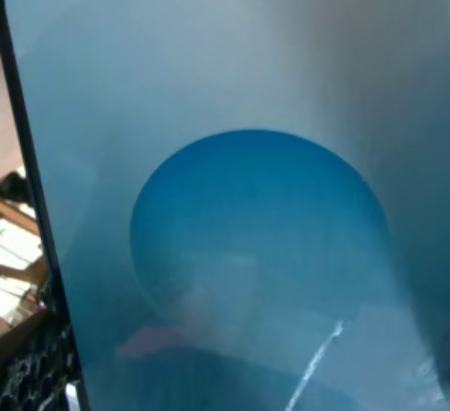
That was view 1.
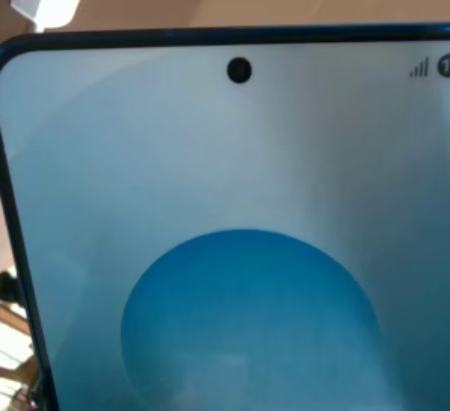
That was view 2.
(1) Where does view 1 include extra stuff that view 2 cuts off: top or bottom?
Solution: bottom
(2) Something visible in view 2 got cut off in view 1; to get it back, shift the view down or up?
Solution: up
